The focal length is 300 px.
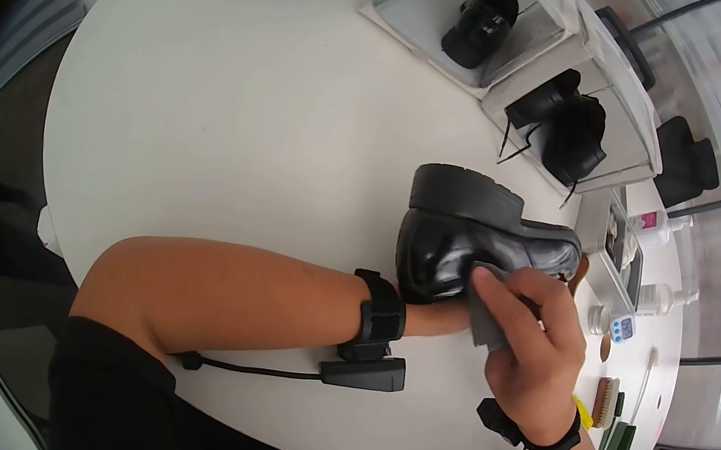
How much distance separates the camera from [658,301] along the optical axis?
398mm

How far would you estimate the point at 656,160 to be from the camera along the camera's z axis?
0.252 m

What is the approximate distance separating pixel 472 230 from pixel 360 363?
0.135m

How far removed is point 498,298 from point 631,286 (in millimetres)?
519

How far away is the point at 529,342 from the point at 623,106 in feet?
1.022

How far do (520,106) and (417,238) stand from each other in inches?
11.34

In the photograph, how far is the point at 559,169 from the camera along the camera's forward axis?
1.296 feet

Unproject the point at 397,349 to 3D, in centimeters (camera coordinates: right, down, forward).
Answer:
(3.2, 11.3, 25.6)

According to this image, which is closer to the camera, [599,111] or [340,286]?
[340,286]

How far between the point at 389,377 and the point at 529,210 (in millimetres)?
319

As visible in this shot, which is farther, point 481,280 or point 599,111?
point 599,111

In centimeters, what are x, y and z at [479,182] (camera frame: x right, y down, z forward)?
(8.2, -3.1, 19.8)

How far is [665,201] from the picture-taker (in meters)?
1.069

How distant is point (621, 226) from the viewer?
418 mm

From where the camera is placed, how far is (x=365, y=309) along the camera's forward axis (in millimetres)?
205

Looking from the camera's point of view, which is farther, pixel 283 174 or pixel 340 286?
pixel 283 174

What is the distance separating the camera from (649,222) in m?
0.460

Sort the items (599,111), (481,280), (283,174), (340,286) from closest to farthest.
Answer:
(481,280), (340,286), (283,174), (599,111)

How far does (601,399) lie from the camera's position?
1.210ft

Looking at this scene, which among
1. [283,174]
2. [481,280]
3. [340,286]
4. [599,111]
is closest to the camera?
[481,280]

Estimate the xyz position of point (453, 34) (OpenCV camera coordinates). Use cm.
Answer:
(11.7, -27.4, 35.0)

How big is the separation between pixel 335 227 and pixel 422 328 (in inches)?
4.42

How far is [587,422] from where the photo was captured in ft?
1.103
